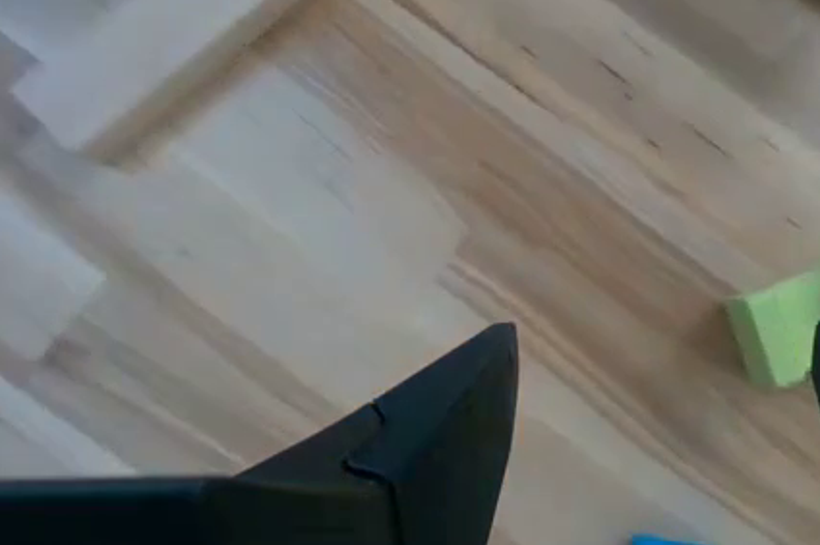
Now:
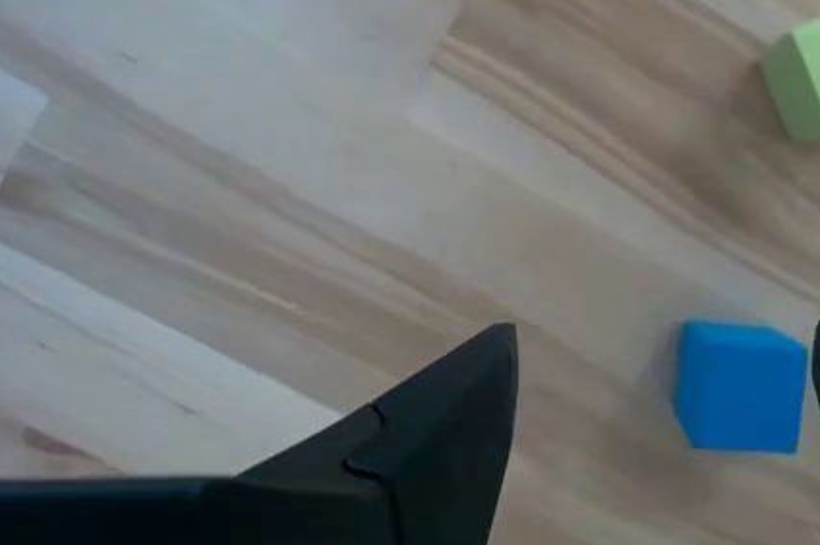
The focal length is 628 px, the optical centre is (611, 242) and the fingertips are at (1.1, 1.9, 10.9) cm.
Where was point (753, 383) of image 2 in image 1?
out of view
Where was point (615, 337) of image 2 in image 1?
[573, 544]
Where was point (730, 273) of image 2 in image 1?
[680, 492]
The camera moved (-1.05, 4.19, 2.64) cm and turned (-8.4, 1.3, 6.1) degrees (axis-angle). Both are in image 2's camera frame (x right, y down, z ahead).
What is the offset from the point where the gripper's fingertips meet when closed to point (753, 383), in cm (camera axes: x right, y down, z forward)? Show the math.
Same point in image 1: out of view, so can't triangulate
Depth by eye ≈ 17.1 cm
Right of the camera = (x - centre x) · depth / focal length = (753 - 611) · 17.1 / 628 = 3.9 cm
Down from the camera = (y - centre y) · depth / focal length = (383 - 242) · 17.1 / 628 = 3.8 cm
From the fingertips = (right, down, depth) - fingertips = (3.9, 3.8, 17.1) - (1.1, 1.9, 10.9) = (2.8, 1.9, 6.2) cm
Between the fingers? no
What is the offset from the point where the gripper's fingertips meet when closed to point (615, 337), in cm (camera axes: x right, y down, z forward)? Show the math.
Same point in image 1: (573, 544)
Lens distortion: small
With the camera's turn undone = (573, 544) rotated by (8.4, -1.3, -6.1) degrees = (587, 441)
Disparity in y = 441 - 337 = 104 px
Pixels from centre = 441 - 242 = 199 px
Depth = (focal length · move down - pixels from centre · move ahead) / disparity = (628 · 4.19 - 199 · 2.64) / 104 = (2631.32 - 525.36) / 104 = 2105.96 / 104 = 20.2 cm
Right of the camera = (x - centre x) · depth / focal length = (615 - 611) · 20.2 / 628 = 0.1 cm
Down from the camera = (y - centre y) · depth / focal length = (337 - 242) · 20.2 / 628 = 3.1 cm
From the fingertips = (right, down, depth) - fingertips = (0.1, 3.1, 20.2) - (1.1, 1.9, 10.9) = (-1.0, 1.2, 9.3) cm
Between the fingers? no
